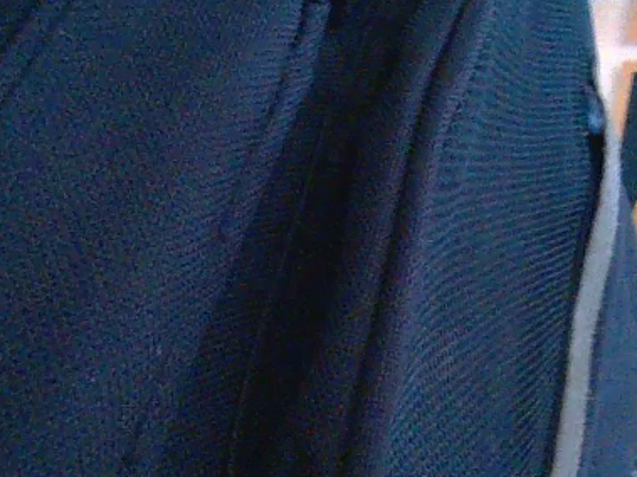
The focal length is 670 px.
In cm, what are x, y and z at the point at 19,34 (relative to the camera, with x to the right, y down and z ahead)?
(-3.9, -2.6, 8.8)

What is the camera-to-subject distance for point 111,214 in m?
0.091

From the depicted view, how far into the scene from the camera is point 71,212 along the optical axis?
0.088m

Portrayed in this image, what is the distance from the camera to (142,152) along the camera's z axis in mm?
95

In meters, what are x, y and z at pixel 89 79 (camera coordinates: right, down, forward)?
(-0.031, -0.021, 0.092)

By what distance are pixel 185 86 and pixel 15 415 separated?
53mm

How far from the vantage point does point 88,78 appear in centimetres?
9.2

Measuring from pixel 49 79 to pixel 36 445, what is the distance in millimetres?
47

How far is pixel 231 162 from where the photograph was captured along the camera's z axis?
0.107 meters

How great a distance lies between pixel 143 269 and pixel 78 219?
0.011 m

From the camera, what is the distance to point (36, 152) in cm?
8.7

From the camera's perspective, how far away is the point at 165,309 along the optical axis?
96 millimetres

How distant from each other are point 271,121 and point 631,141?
0.680m

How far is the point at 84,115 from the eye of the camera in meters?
0.091

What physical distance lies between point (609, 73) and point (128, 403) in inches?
29.07

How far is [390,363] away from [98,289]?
42 mm

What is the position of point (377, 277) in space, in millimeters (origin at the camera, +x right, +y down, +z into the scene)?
(9, 6, 99)

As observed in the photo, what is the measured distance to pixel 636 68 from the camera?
2.324 ft
